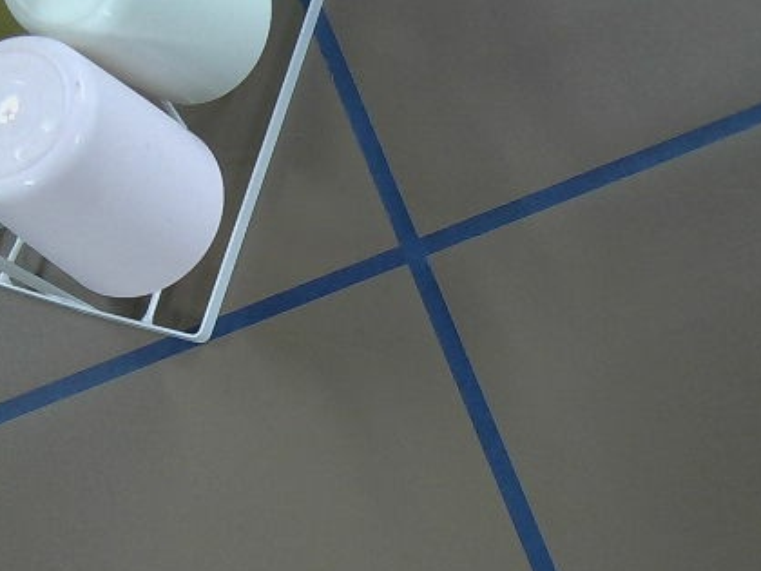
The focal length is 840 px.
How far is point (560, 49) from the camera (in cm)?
42.7
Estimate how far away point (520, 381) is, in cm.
39.9
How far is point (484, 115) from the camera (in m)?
0.42
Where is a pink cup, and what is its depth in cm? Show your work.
Position in the image: (60, 151)
Edge pixels: (23, 240), (134, 93)
Span in pixels = √((134 - 23)² + (240 - 93)²) = 184 px
Real span ≈ 6.3 cm
Distance = focal length × real span / span in pixels = 840 × 6.3 / 184 = 28.8 cm
